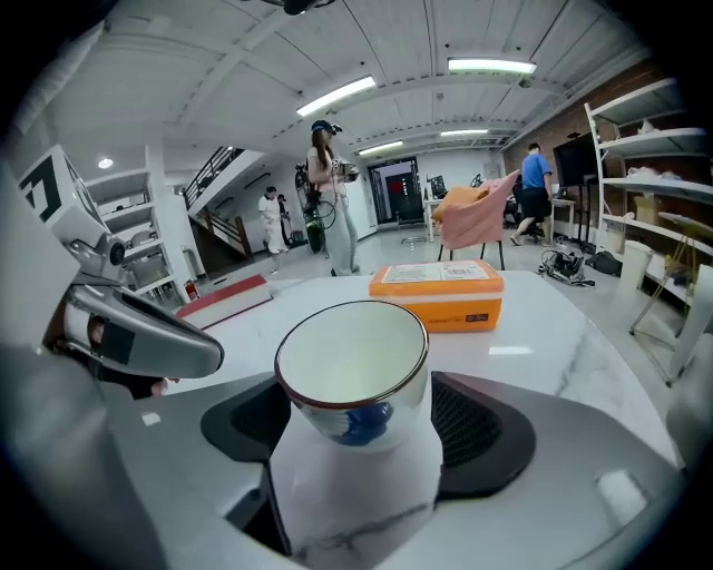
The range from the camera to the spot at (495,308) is 6.2 inches.
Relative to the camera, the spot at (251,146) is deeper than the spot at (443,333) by 87.0 inches.
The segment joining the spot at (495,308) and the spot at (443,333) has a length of 2.7 inches.
